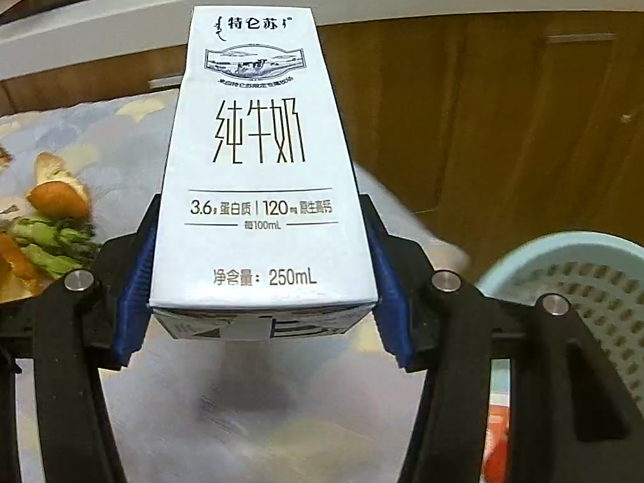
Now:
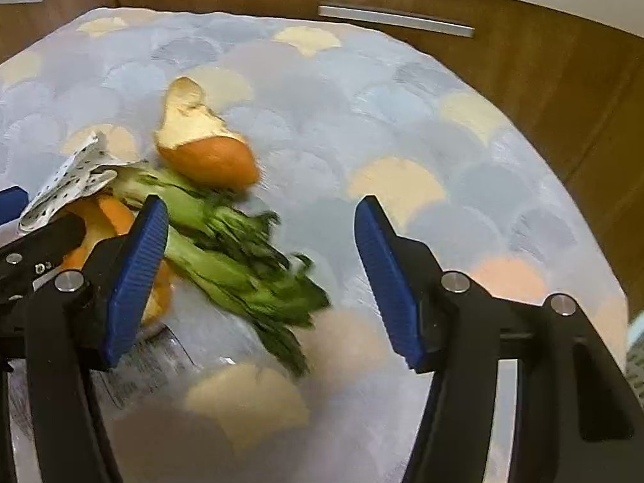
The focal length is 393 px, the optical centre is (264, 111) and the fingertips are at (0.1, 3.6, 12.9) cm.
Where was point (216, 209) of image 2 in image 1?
[61, 230]
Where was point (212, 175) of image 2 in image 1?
[54, 208]
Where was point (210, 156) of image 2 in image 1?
[47, 195]
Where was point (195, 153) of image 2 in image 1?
[39, 195]
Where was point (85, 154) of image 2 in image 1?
out of view
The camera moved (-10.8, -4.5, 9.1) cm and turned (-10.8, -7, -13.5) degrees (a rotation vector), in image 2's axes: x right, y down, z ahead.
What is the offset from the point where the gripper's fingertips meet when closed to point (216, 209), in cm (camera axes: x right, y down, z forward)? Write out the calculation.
Match in image 1: (61, 230)
Lens distortion: too large to triangulate
Depth by eye ≈ 19.8 cm
Right of the camera ≈ -2.5 cm
Down from the camera ≈ 5.1 cm
Offset = (right, down, depth) - fingertips = (-2.5, 5.1, 19.8) - (0.1, 3.6, 12.9) = (-2.6, 1.5, 6.9) cm
Between the fingers? no
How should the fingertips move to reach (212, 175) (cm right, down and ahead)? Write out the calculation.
Match in image 1: (54, 208)
Lens distortion: too large to triangulate
Depth by eye ≈ 19.7 cm
Right of the camera = (x - centre x) · depth / focal length = (212 - 264) · 19.7 / 393 = -2.6 cm
Down from the camera = (y - centre y) · depth / focal length = (175 - 111) · 19.7 / 393 = 3.2 cm
Offset = (right, down, depth) - fingertips = (-2.6, 3.2, 19.7) - (0.1, 3.6, 12.9) = (-2.7, -0.4, 6.8) cm
Between the fingers? no
